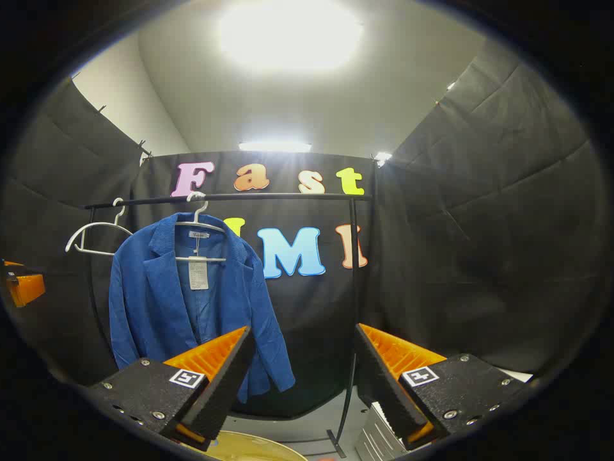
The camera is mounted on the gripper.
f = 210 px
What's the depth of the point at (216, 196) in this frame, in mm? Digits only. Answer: 488
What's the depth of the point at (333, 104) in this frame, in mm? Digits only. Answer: 2127
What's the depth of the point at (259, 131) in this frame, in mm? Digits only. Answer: 2643
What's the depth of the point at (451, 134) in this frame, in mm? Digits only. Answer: 669
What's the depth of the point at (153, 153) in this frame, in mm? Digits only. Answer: 1731
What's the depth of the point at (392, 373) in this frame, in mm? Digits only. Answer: 77
